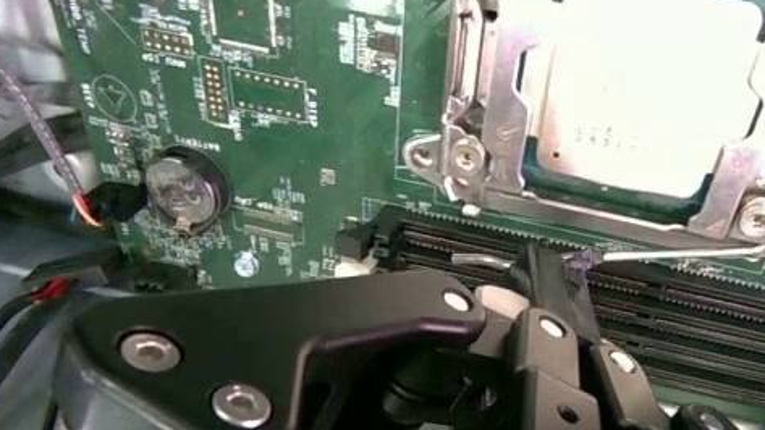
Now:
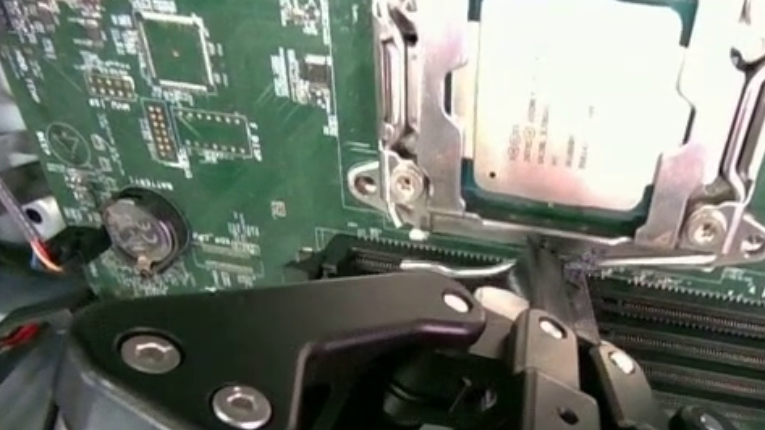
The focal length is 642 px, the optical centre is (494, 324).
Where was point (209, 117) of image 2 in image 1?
[267, 79]
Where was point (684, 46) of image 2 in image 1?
[761, 41]
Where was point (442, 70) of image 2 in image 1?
[518, 48]
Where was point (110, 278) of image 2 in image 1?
[142, 238]
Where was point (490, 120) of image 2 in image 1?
[560, 101]
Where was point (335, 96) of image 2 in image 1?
[401, 66]
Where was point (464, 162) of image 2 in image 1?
[529, 140]
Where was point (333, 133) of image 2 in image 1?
[394, 104]
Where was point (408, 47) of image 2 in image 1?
[486, 23]
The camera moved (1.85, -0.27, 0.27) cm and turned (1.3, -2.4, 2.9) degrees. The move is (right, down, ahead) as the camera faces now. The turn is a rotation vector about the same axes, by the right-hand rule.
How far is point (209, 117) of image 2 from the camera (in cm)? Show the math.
Same point in image 1: (267, 79)
Lens distortion: small
Corrected for the turn = (267, 79) rotated by (-1.3, 2.4, -2.9) degrees = (287, 110)
Disparity in x = 287 − 209 = 78 px
Pixels from centre = 287 − 494 = -207 px
Depth = (focal length × move right − pixels from centre × move ahead) ÷ disparity = (642 × 1.85 − (-207) × 0.27) ÷ 78 = (1187.7 − (-55.89)) ÷ 78 = 1243.59 ÷ 78 = 15.9 cm
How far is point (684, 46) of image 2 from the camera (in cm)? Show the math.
Same point in image 1: (761, 41)
Lens distortion: small
Corrected for the turn = (761, 41) rotated by (-1.3, 2.4, -2.9) degrees = (776, 39)
Disparity in x = 776 − 684 = 92 px
Pixels from centre = 776 − 494 = 282 px
Depth = (focal length × move right − pixels from centre × move ahead) ÷ disparity = (642 × 1.85 − 282 × 0.27) ÷ 92 = (1187.7 − 76.14) ÷ 92 = 1111.56 ÷ 92 = 12.1 cm
